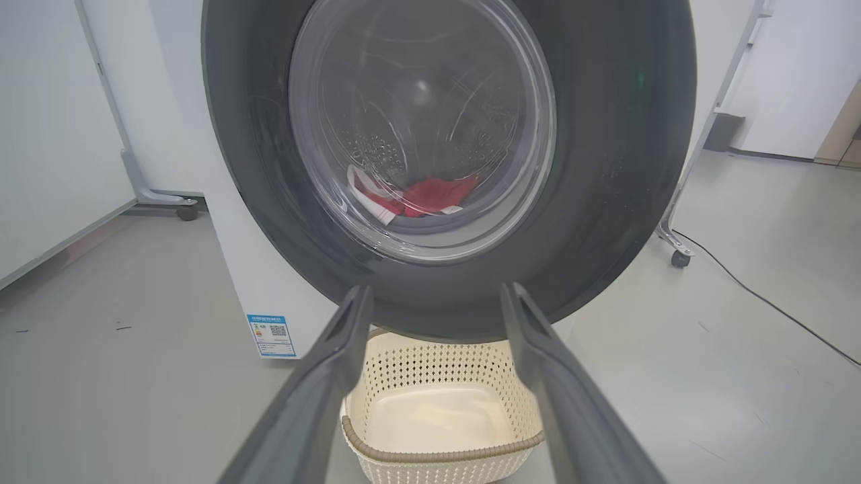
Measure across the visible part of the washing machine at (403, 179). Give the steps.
Real size ≈ 44.3 cm
Edges: (203, 179), (677, 179)
Size in pixels = 677 − 203 = 474 px
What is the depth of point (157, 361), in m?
0.493
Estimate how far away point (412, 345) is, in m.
0.458
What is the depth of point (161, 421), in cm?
42.2
